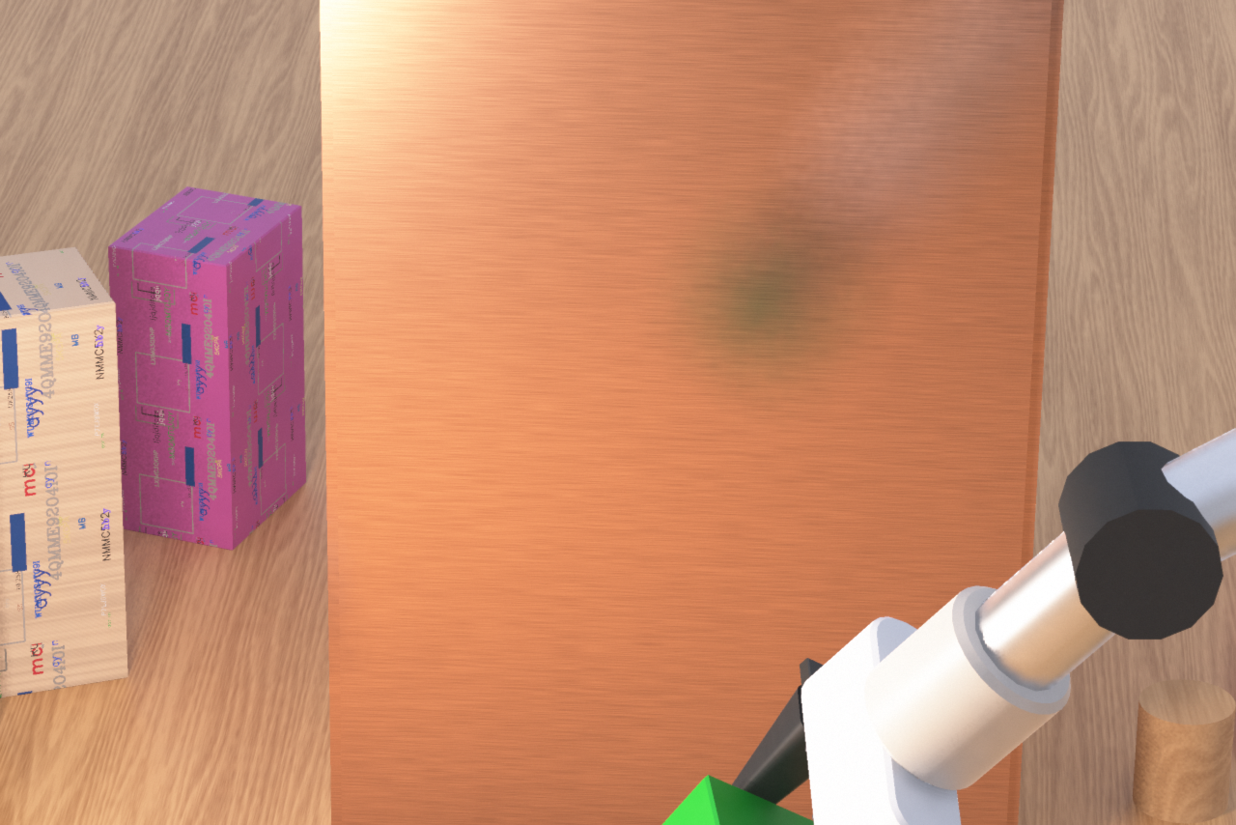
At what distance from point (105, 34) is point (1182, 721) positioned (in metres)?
1.23

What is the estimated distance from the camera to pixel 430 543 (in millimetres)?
2129

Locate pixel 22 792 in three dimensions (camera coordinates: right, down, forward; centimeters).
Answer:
(-28.4, 18.1, 224.2)

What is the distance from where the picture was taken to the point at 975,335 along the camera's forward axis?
6.799 feet

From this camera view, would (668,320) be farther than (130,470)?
No

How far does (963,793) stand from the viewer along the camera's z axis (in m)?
2.17

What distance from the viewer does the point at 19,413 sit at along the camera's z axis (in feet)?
7.44

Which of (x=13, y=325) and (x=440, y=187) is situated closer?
(x=440, y=187)

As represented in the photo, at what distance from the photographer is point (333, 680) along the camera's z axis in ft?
7.10

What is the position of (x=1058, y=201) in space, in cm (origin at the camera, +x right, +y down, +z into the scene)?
(27.6, -13.2, 294.3)

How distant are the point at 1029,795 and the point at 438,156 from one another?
452 mm

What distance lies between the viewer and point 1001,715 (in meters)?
1.74

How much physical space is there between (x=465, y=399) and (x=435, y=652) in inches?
5.06

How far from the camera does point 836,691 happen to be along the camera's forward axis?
1.81 meters

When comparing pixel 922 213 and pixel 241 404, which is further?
pixel 241 404

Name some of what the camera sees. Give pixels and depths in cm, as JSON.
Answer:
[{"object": "box", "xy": [210, 365], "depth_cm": 243.9}]

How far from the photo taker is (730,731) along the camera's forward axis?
216.1cm

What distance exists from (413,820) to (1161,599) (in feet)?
1.92
